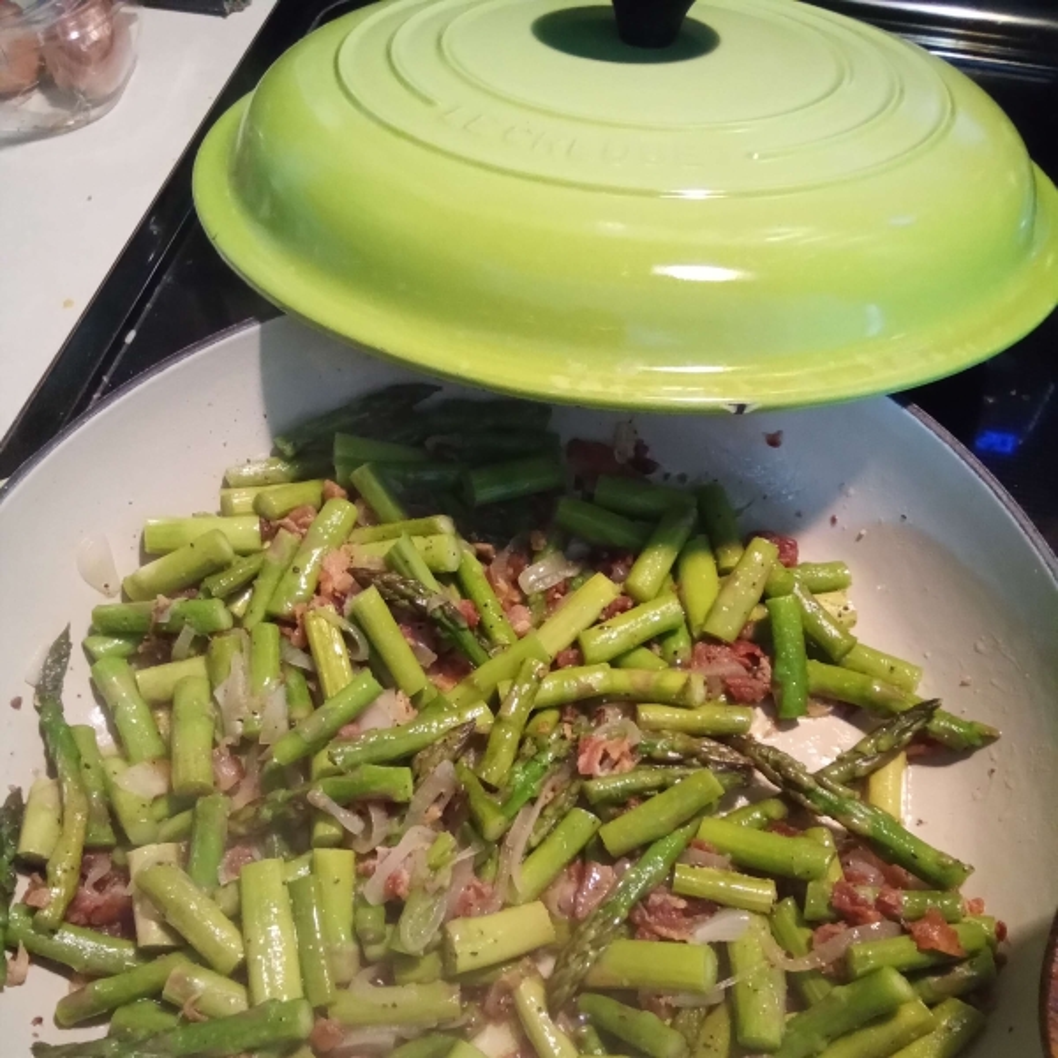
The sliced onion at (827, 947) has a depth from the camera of 41.9 centimetres.
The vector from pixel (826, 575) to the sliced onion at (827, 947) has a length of 12.5 centimetres.
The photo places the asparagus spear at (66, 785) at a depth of 42.4 centimetres.
